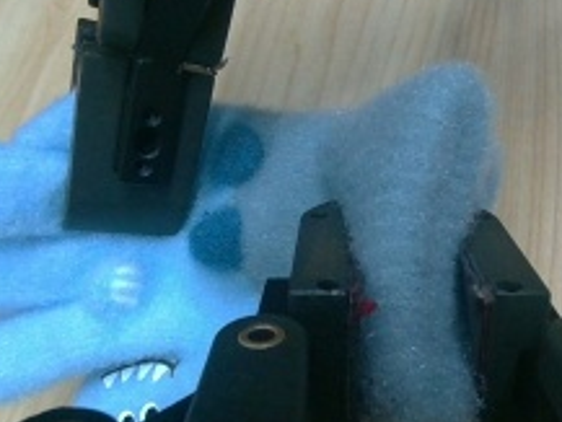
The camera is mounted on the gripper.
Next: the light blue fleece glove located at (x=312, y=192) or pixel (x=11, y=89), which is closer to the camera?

the light blue fleece glove located at (x=312, y=192)

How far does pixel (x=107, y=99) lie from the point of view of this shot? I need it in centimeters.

approximately 11 centimeters

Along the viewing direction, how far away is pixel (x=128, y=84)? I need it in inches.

approximately 4 inches

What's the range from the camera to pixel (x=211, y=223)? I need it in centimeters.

approximately 10 centimeters

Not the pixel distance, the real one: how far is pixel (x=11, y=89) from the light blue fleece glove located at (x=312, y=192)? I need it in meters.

approximately 0.27 meters

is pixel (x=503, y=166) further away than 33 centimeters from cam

nope

